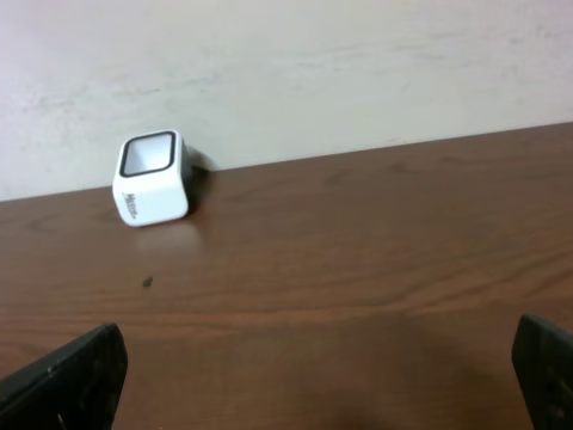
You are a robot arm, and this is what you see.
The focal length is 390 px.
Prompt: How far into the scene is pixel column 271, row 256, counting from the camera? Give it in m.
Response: ~0.415 meters

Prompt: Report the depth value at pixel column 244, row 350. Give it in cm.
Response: ~31.3 centimeters

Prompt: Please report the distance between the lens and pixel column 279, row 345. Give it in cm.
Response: ~31.1 centimeters

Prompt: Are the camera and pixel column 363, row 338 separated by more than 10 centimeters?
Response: yes

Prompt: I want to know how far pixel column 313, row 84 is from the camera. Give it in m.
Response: ~0.559 meters

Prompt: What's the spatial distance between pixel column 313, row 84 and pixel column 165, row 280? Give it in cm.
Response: ~33.9 centimeters

